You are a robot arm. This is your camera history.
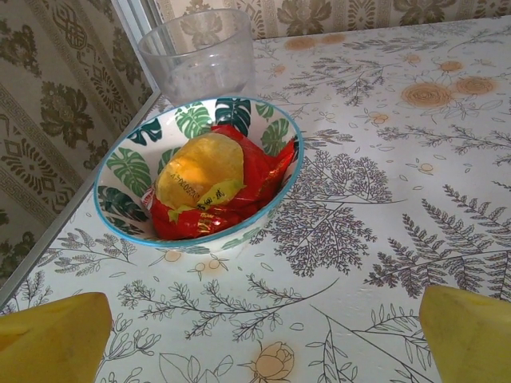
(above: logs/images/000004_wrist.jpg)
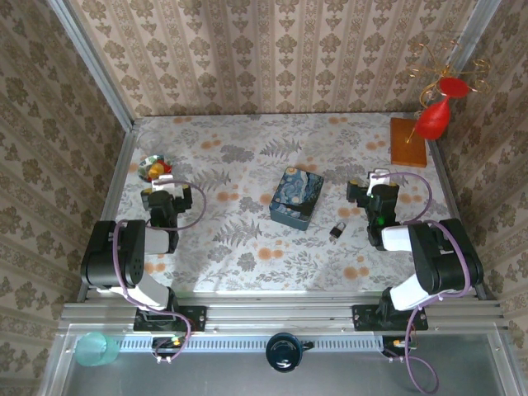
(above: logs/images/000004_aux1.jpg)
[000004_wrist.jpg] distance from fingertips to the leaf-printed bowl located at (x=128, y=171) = 15.0 cm.
